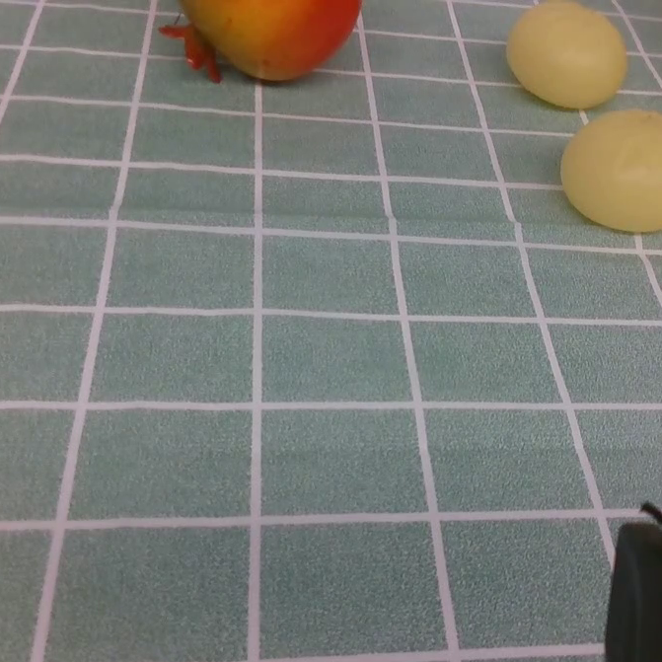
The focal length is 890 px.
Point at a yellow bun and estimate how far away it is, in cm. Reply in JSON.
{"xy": [630, 166], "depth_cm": 33.3}
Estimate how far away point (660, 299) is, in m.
0.33
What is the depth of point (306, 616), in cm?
22.1
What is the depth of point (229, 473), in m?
0.25
